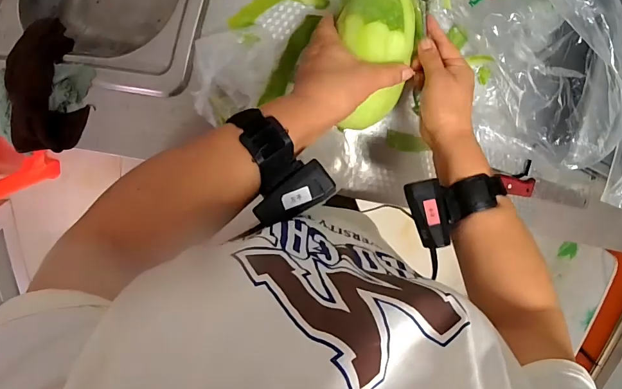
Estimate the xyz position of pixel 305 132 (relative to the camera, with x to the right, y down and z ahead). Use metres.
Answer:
(-0.005, -0.053, 0.337)

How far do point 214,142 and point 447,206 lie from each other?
0.231 meters

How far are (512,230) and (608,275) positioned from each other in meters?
0.773

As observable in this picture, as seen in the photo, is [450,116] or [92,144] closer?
[450,116]

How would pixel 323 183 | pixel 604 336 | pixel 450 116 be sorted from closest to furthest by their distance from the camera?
pixel 323 183 < pixel 450 116 < pixel 604 336

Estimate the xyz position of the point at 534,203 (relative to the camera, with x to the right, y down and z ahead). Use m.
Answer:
(0.721, 0.022, 1.133)

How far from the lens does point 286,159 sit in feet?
1.081

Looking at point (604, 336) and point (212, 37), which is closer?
point (212, 37)

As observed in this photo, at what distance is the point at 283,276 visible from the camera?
0.244 metres

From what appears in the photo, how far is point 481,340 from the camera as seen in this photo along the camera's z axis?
0.781ft

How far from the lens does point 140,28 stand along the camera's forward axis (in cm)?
55.0

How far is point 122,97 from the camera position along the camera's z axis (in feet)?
1.490

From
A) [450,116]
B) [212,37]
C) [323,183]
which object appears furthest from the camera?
[212,37]

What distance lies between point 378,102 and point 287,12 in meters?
0.171

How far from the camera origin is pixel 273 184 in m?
0.330

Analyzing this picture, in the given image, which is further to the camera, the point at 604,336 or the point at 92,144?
the point at 604,336

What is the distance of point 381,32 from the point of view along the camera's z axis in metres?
0.368

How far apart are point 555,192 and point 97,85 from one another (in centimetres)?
125.9

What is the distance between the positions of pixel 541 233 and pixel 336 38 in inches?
41.76

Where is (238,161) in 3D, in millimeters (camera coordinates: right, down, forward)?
(-57, -26, 307)

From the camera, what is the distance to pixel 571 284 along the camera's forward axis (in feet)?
3.128

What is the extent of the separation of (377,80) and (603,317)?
3.272 feet

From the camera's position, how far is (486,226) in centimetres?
35.1
